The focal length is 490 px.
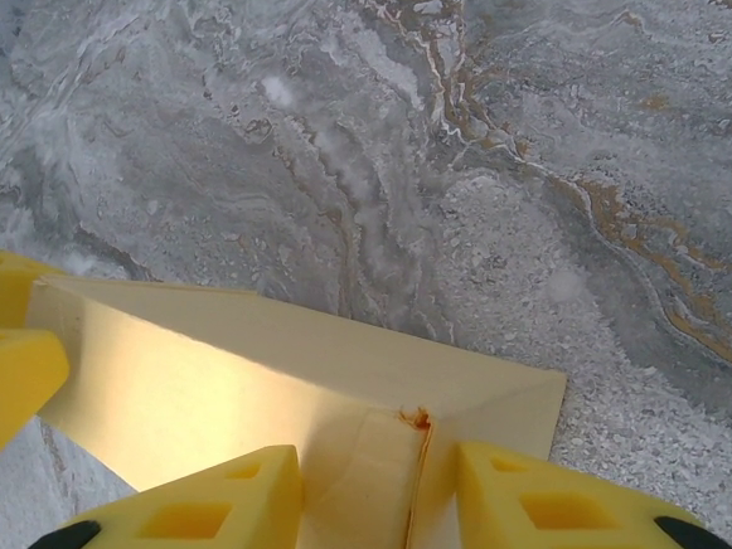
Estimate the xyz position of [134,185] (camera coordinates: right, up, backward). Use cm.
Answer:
(-16.2, 6.2, -34.4)

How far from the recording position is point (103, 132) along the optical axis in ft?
1.264

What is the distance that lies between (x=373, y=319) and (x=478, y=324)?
0.156ft

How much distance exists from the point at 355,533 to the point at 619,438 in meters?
0.110

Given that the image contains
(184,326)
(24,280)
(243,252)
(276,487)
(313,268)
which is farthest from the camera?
(243,252)

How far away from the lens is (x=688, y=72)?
0.175 metres

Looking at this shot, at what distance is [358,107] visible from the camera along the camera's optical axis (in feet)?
0.830

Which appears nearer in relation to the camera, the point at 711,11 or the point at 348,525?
the point at 348,525

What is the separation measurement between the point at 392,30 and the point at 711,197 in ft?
0.558

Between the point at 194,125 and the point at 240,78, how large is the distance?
0.044 m

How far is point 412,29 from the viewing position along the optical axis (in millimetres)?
248

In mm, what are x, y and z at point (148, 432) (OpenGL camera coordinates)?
(-54, -40, -122)

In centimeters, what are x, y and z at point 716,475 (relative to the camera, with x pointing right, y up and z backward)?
(10.3, -5.9, -14.2)

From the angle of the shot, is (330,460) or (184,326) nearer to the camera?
(330,460)

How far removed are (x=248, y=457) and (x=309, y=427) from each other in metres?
0.014

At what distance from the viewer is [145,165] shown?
1.124 feet

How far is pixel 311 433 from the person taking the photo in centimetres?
9.4

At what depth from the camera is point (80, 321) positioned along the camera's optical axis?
0.145 metres

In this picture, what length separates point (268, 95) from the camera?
11.53 inches

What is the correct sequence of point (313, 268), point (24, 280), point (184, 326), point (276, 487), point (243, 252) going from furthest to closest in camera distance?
point (243, 252)
point (313, 268)
point (24, 280)
point (184, 326)
point (276, 487)

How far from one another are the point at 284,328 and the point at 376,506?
8.3cm

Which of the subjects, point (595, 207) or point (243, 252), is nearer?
point (595, 207)

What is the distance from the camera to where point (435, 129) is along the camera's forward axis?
0.738 ft
